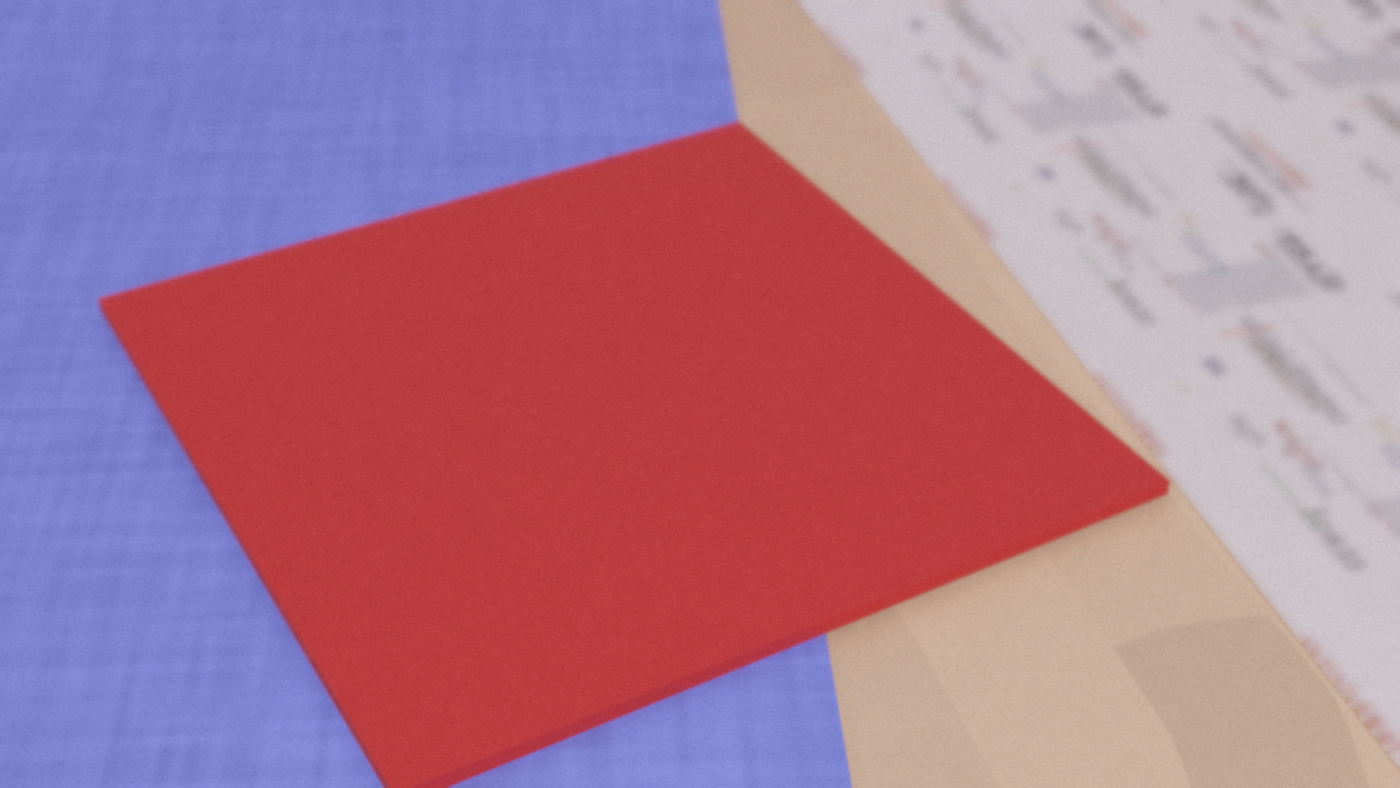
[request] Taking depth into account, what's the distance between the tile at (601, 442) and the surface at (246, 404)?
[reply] 1.8 inches
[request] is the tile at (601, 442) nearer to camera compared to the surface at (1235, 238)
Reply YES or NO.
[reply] YES
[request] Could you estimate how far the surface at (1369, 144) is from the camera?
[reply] 69.7 inches
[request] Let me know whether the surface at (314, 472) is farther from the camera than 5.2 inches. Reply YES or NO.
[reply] YES
